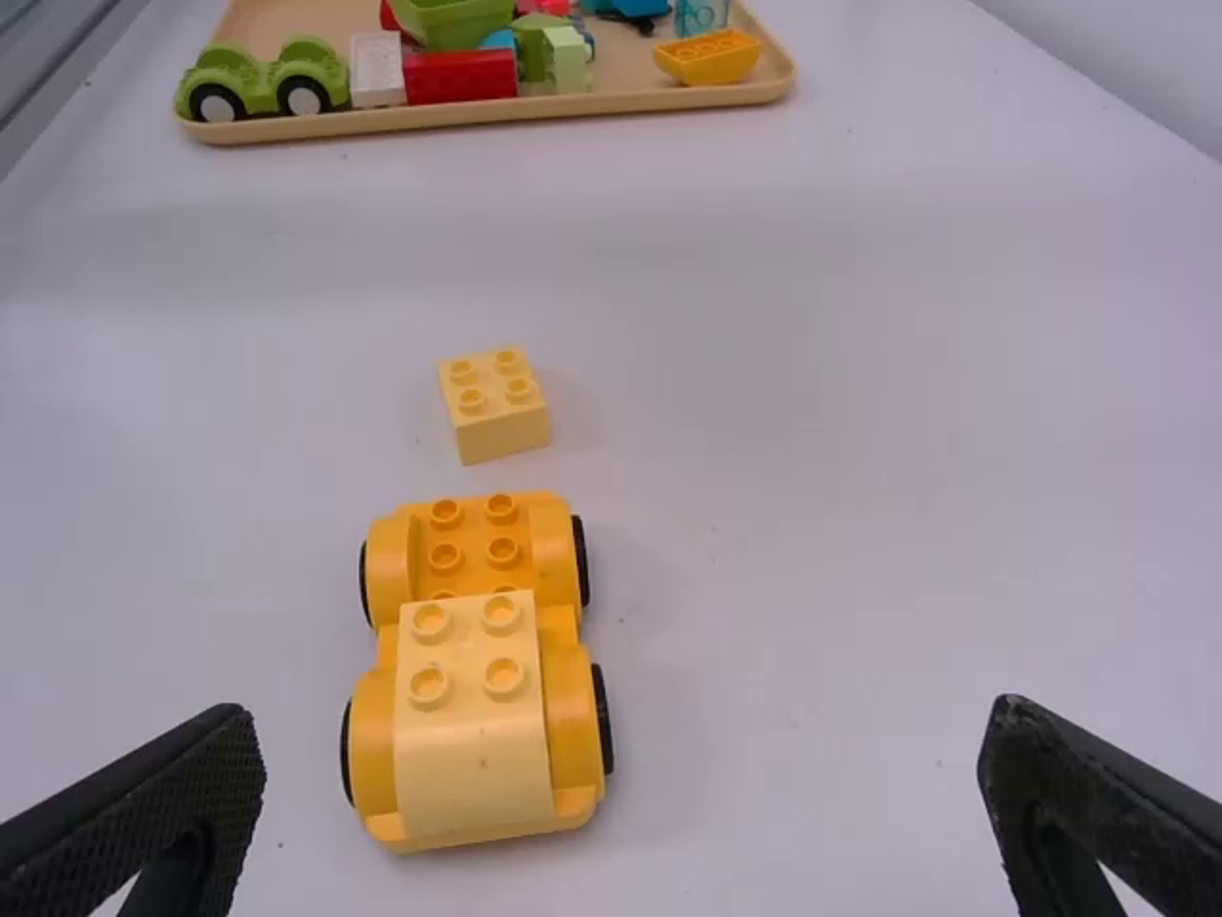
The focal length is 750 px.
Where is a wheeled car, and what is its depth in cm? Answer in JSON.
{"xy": [474, 734], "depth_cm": 15.9}
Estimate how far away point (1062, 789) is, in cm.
7.7
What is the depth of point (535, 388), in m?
0.259
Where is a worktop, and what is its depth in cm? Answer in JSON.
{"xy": [821, 480], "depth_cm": 25.6}
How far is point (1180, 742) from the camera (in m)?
0.194
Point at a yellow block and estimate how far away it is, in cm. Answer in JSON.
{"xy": [499, 405], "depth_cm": 25.4}
